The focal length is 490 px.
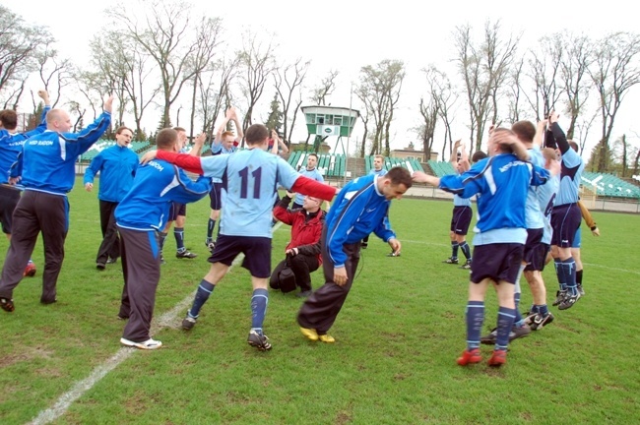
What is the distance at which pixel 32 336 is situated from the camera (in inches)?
179

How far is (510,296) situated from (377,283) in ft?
10.9

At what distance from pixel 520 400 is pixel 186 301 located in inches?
155

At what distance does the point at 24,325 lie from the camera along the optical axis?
4852 mm

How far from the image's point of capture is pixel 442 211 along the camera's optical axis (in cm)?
2470

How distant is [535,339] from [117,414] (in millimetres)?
4237

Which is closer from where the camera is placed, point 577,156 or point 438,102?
point 577,156

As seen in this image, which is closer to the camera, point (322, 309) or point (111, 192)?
point (322, 309)

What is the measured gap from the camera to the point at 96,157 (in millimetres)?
7449

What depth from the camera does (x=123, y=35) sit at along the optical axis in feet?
143

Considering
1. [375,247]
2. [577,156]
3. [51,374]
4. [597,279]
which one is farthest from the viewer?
[375,247]

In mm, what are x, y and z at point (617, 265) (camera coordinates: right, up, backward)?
(6623, -1171, -10961)

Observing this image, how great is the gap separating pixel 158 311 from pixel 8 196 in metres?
3.22

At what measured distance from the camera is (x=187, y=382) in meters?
3.80

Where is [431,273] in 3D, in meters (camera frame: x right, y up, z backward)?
(2.01, -1.09, -8.84)

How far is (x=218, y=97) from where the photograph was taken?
53.9m

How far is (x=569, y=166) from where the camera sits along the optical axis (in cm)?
651

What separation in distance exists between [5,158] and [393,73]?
5258 cm

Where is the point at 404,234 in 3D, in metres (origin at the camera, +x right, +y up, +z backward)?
(2.43, -0.64, -14.21)

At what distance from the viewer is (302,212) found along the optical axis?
22.9 feet

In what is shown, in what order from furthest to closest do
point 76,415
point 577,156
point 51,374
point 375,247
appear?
1. point 375,247
2. point 577,156
3. point 51,374
4. point 76,415

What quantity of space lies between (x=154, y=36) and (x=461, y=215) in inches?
1635

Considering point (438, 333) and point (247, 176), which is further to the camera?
point (438, 333)
